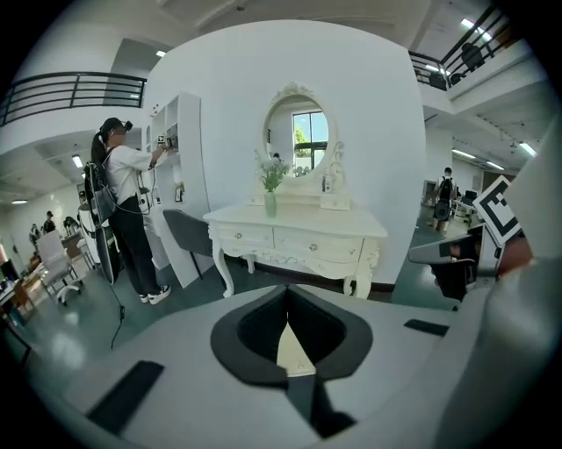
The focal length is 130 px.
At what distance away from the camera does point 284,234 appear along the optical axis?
2.029ft

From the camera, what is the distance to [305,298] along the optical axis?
8.2 cm

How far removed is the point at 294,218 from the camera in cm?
64.1

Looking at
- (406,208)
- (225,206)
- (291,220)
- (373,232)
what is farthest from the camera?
(225,206)

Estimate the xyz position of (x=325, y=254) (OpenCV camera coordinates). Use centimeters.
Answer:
(18.3, 13.9, 55.0)

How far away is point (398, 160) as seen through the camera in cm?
65.0

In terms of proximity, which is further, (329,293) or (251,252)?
(251,252)

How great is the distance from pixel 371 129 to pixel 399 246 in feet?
2.832

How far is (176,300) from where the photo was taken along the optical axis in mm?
933

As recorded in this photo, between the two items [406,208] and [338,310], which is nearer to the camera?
[338,310]

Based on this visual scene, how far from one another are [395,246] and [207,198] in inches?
70.80

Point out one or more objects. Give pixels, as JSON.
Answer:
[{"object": "oval mirror", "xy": [299, 140]}]

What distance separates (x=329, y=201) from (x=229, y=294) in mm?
1061

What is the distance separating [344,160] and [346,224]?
1.599 ft

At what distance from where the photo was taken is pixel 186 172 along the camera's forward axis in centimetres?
105.1

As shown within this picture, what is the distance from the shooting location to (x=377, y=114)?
0.595m

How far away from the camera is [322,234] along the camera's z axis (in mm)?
526

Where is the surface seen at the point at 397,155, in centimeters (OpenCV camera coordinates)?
(73.5, -43.3, 64.3)
